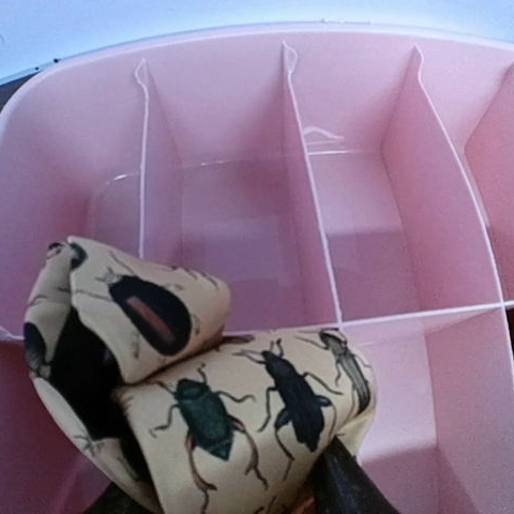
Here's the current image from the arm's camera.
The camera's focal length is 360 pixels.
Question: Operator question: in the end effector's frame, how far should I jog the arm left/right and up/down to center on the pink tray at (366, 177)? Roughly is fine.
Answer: right: 0.07 meters / up: 0.05 meters

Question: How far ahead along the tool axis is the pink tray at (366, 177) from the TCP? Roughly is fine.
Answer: 0.13 meters

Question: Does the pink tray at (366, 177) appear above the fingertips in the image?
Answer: yes

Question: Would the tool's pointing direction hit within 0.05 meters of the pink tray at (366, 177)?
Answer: no

